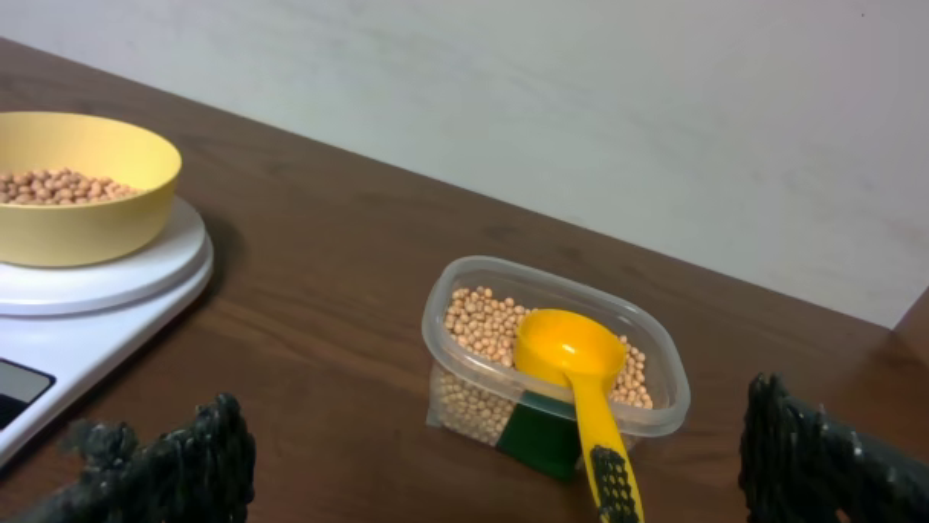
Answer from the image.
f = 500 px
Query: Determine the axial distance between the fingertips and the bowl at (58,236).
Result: 155 millimetres.
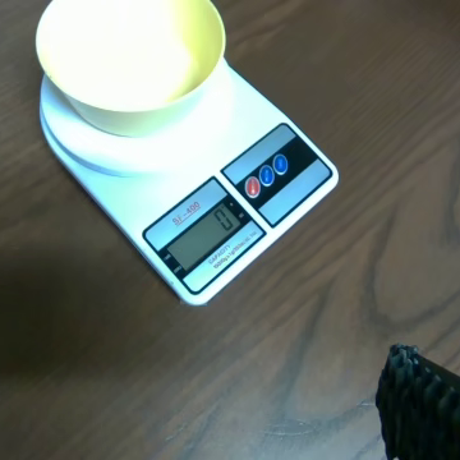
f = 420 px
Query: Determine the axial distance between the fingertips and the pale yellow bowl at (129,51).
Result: 255 millimetres.
